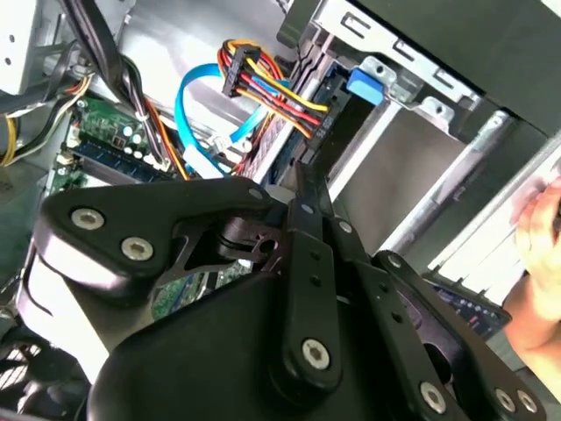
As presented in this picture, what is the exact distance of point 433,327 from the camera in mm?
101

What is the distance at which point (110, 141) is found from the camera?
0.312 meters

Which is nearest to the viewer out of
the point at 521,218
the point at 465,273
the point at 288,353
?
the point at 288,353

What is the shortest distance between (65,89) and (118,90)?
68 mm

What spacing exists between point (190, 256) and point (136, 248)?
3.3 cm

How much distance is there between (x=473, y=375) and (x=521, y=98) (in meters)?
0.122

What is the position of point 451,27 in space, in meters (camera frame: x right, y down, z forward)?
(0.067, -0.071, 0.134)

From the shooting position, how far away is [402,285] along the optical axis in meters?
0.110

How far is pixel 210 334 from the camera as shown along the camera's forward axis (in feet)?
0.218

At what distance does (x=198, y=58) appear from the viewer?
296 mm

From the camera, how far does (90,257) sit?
64 millimetres

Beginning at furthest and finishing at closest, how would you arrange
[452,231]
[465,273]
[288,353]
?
[465,273] → [452,231] → [288,353]

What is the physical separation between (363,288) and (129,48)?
294mm

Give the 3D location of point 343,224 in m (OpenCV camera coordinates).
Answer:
(0.023, 0.006, 0.128)

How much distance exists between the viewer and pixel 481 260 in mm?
410

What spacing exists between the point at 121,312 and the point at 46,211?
0.081 ft

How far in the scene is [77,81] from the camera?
10.57 inches

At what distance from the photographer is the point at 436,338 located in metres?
0.100

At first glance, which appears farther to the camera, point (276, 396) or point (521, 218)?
point (521, 218)

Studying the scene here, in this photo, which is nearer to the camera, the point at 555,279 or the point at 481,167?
the point at 481,167

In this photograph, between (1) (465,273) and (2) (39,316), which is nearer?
(2) (39,316)

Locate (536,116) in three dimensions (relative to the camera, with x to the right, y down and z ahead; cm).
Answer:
(11.3, -4.1, 15.1)

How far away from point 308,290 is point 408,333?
0.026 m
